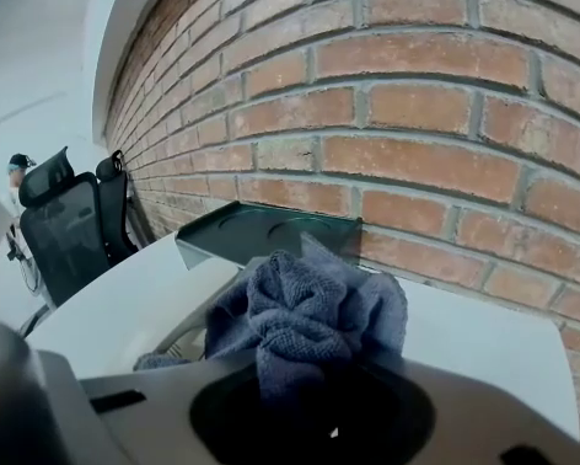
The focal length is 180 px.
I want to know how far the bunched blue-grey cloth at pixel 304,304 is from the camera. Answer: It's 0.080 metres away.
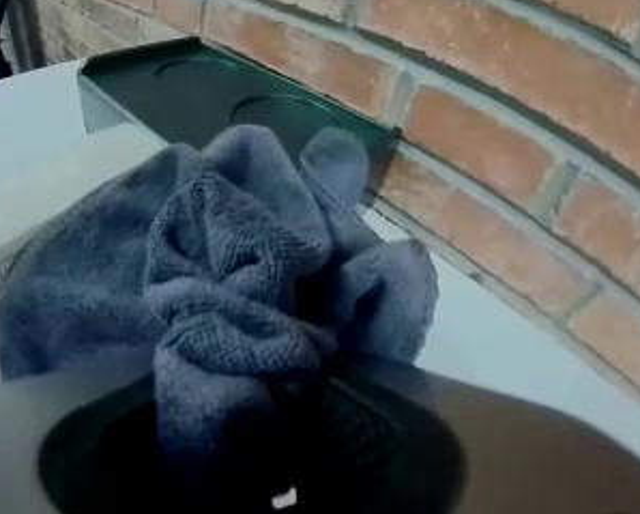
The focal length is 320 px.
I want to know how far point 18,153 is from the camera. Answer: It's 0.218 metres away.
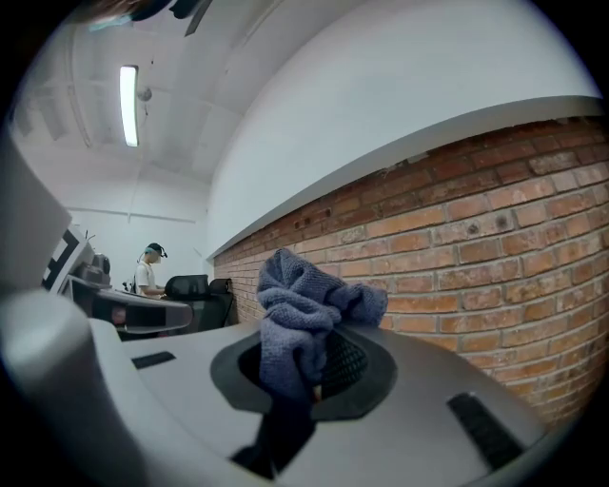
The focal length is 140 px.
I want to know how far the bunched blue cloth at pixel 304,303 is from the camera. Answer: It's 0.076 metres away.
